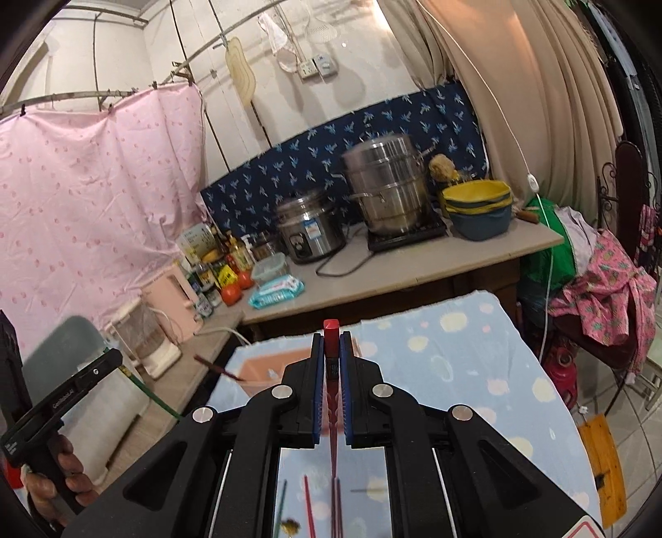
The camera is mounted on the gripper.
In terms of distance from the camera, does pixel (258, 150) exceed pixel (148, 437)? (Y/N)
Answer: Y
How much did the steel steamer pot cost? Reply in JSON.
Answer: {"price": null, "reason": "The photo can't show what the pot cost."}
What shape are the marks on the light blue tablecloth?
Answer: Round dots
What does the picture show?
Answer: A wide-angle view of a cluttered home kitchen with a dotted tablecloth in front, a counter holding cookware and jars behind, curtains around it, and black gripper arms in the foreground.
What's the camera depth reading for the pale blue cloth at (455, 364)?
Answer: approximately 40.2 centimetres
